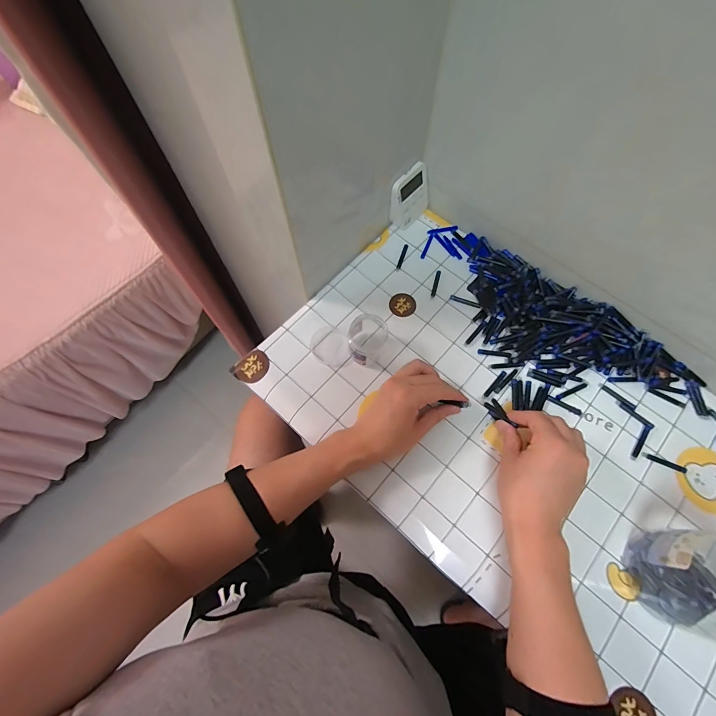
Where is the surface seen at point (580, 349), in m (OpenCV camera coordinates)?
(0.318, -0.011, 0.516)

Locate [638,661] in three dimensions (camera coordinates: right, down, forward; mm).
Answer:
(304, 329, 380)

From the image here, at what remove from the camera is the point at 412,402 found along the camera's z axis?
416mm

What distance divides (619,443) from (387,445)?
315 millimetres

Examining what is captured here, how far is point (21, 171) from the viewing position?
3.201ft

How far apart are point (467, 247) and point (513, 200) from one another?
0.090 m

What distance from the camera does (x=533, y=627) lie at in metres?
0.316

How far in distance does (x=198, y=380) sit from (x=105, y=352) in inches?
18.59

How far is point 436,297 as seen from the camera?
21.98 inches

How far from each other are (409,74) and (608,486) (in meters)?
0.584

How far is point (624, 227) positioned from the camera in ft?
1.550

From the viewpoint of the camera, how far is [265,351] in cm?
51.9

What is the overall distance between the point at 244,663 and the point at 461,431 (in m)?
0.333

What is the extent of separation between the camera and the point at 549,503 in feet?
1.144

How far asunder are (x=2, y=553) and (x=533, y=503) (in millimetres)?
1450

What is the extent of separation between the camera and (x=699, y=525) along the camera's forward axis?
1.375 ft

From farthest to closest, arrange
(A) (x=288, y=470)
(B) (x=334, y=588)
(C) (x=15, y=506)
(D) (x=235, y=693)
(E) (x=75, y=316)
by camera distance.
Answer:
(C) (x=15, y=506)
(E) (x=75, y=316)
(B) (x=334, y=588)
(A) (x=288, y=470)
(D) (x=235, y=693)

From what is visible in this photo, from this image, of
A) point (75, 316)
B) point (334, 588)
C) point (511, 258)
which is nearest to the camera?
point (334, 588)

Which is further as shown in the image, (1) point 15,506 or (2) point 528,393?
(1) point 15,506

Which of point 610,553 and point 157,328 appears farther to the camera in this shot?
point 157,328

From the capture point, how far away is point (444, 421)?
47.9 cm

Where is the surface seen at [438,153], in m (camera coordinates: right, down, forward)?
(0.120, -0.305, 0.552)

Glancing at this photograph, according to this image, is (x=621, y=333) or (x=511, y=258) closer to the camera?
(x=621, y=333)
